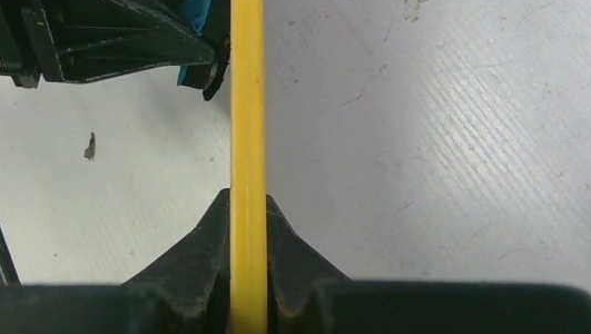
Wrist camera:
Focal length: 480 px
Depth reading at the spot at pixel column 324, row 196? 0.287 metres.
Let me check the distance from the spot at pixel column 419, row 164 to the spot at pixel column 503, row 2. 0.097 metres.
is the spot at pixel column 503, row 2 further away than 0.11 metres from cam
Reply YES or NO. YES.
